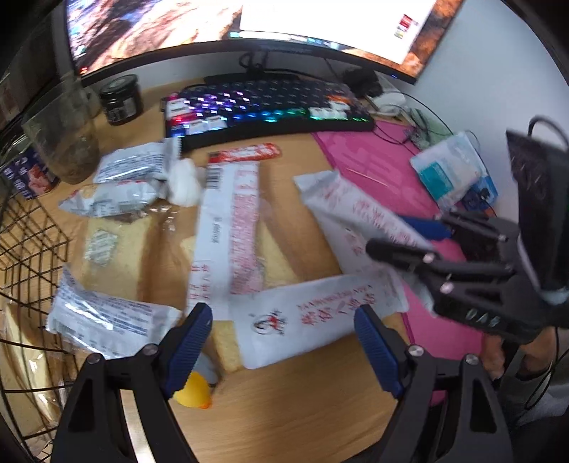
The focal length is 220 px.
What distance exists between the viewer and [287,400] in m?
0.143

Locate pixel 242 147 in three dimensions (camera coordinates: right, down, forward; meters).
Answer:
(-0.044, -0.106, 0.228)

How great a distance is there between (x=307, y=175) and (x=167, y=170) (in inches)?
5.92

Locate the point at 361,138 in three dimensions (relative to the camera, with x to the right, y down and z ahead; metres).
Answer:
(0.123, -0.160, 0.294)

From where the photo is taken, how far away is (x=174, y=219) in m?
0.187

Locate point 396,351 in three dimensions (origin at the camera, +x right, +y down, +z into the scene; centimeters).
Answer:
(4.3, 4.1, 6.6)

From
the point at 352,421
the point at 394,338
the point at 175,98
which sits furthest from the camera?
the point at 175,98

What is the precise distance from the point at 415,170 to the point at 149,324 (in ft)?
1.209

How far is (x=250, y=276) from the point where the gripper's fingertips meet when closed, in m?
0.032

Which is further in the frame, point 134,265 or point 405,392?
point 134,265

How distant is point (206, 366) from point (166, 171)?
17.8cm

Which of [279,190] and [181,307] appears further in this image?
[279,190]

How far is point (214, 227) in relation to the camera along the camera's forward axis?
0.160 m

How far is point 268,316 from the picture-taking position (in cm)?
14.2

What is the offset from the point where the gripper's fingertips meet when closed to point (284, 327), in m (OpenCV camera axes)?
(0.002, 0.023, 0.010)

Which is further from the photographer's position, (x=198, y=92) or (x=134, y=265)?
(x=198, y=92)

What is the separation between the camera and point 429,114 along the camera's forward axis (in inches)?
12.97

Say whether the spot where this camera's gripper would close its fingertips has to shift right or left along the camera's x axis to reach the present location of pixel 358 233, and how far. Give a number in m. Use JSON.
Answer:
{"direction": "right", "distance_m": 0.058}

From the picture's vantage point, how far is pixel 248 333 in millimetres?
136

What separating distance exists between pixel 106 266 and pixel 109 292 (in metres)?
0.023

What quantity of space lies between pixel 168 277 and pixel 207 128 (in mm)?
169

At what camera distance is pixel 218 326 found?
0.459ft

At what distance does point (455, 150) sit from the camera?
0.826 feet

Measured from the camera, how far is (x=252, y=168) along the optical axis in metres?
0.192

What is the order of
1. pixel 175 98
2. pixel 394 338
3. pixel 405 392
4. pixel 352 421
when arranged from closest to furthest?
pixel 405 392 → pixel 394 338 → pixel 352 421 → pixel 175 98

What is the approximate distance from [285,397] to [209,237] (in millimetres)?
140

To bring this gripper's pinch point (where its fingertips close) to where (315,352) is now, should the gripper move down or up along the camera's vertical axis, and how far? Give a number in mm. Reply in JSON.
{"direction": "down", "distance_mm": 56}
